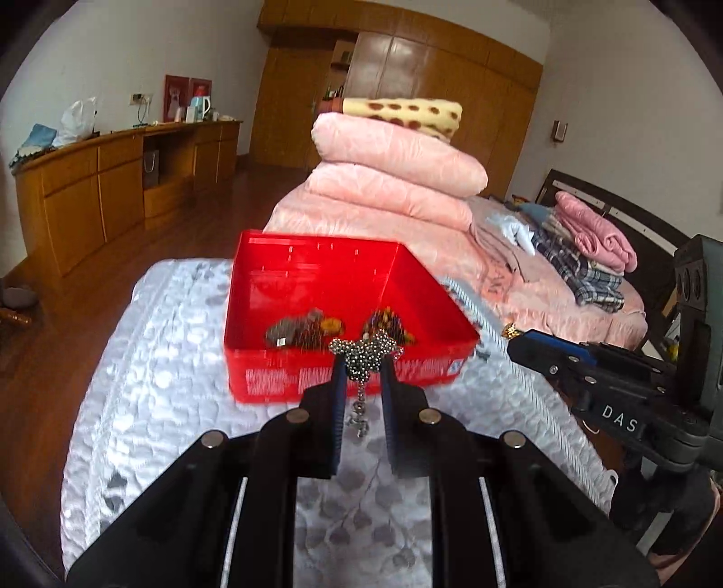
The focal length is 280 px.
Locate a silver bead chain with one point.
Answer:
[363,353]

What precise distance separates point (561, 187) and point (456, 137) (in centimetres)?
144.0

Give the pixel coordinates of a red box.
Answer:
[312,379]

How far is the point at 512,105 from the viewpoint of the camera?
2.486 m

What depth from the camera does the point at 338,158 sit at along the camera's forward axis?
2.914 feet

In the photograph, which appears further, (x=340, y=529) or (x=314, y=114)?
(x=314, y=114)

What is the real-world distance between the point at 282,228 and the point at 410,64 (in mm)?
3074

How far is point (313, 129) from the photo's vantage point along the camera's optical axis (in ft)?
2.727

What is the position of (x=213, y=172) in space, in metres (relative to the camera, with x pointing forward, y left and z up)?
(2.040, 1.343, 1.118)

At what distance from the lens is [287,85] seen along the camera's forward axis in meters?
2.920

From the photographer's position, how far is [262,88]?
2940 millimetres

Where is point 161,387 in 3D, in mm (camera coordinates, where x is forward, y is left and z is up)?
(200, 190, -85)

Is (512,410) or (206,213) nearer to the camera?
(512,410)

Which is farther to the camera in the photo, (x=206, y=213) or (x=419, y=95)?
(x=419, y=95)

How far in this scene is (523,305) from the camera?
0.873 metres

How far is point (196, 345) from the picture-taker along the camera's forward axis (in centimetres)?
25.5

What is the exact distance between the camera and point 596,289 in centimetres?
81.2

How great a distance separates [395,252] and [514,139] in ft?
11.558

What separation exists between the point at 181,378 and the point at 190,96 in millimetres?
2818
